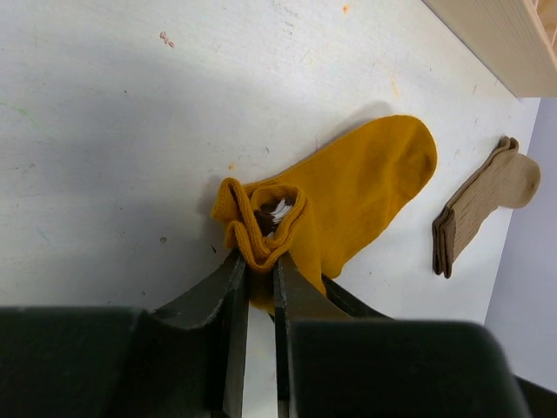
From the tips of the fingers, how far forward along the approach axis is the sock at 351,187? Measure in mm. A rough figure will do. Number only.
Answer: 61
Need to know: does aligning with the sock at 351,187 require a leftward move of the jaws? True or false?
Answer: false
